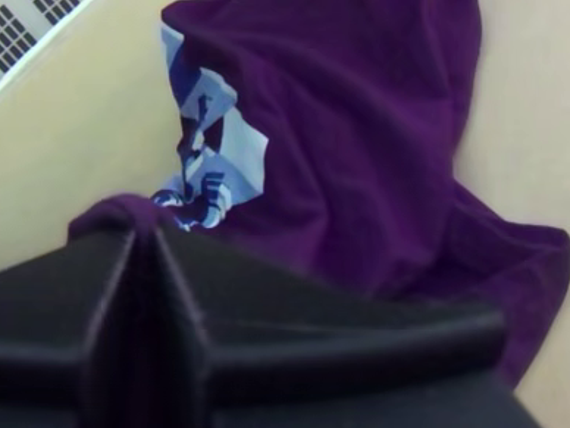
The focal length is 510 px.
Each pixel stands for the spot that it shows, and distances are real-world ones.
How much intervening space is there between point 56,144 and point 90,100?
61mm

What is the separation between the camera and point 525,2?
1.222ft

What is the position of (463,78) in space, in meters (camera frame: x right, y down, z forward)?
(0.134, -0.090, 0.345)

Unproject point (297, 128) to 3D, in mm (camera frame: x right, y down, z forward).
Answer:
(8, -52, 309)

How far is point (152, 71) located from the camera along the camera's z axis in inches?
19.21

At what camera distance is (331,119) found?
30.6 cm

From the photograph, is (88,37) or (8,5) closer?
(88,37)

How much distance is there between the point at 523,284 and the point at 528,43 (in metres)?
0.200

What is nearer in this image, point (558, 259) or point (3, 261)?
point (558, 259)

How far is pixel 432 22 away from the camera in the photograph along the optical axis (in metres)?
0.348

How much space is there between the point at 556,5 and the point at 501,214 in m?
0.197

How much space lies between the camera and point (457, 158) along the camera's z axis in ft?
1.099

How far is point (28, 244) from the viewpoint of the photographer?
0.421 m

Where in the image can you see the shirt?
(362, 80)

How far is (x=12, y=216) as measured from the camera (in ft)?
1.464

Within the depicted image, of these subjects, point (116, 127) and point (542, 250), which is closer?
point (542, 250)

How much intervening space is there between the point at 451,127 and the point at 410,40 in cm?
7.4

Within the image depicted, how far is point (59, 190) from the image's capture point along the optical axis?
1.449ft
